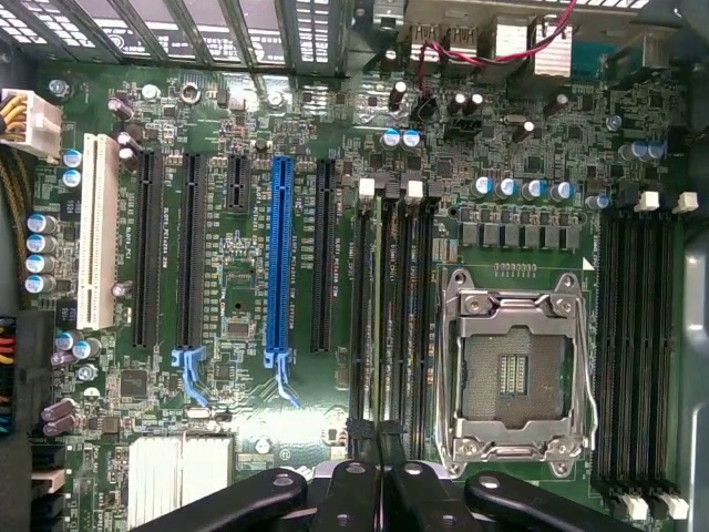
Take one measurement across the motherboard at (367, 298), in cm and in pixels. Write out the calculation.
Physical span ≈ 31.6 cm
Edges: (31, 298), (676, 298)
Span in pixels = 676 − 31 = 645 px
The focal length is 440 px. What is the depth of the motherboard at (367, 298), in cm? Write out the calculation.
Depth = focal length × physical span ÷ span in pixels = 440 × 31.6 ÷ 645 = 21.6 cm
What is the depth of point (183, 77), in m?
0.208
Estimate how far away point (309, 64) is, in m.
0.203
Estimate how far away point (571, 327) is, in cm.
21.5
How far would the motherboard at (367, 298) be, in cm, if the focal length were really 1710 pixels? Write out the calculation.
Depth = focal length × physical span ÷ span in pixels = 1710 × 31.6 ÷ 645 = 83.8 cm
